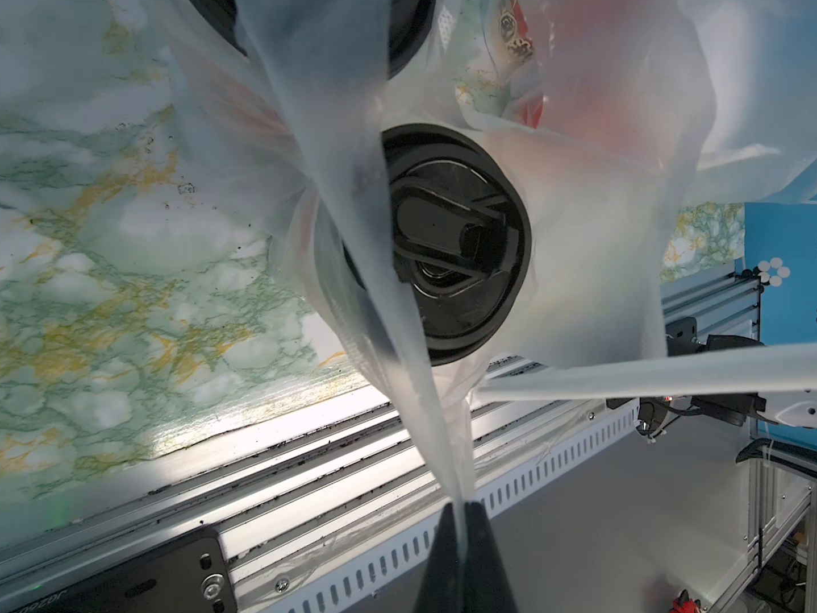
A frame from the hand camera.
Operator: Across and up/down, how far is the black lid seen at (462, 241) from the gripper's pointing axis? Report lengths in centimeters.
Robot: 0.3 cm to the right; 4.4 cm up
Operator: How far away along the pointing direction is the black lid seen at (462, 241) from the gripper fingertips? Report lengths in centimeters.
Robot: 7.8 cm
